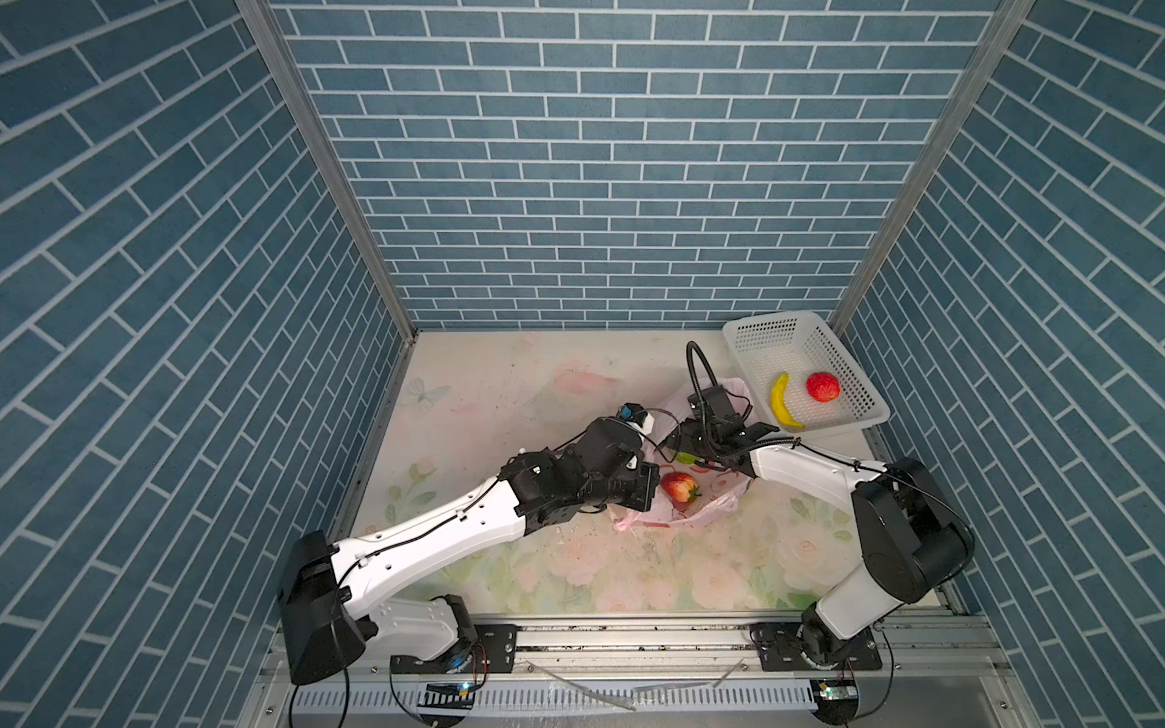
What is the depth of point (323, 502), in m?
0.90
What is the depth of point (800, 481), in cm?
59.0
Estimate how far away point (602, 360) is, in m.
1.18
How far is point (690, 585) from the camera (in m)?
0.82
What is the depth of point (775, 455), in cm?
61.8
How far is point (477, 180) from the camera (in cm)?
94.5
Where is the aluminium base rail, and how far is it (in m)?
(641, 647), 0.766 m
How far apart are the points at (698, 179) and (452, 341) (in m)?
0.76
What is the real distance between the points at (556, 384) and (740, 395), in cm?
47.5
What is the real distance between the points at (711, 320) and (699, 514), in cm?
66.4
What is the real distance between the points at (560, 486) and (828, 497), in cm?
33.0
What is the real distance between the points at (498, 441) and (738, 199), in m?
0.76
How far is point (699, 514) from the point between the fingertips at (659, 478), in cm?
9.0
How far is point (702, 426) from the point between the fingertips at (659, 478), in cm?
11.0
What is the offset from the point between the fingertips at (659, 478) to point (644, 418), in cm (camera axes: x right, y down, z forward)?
-2.8, -10.3, -5.3
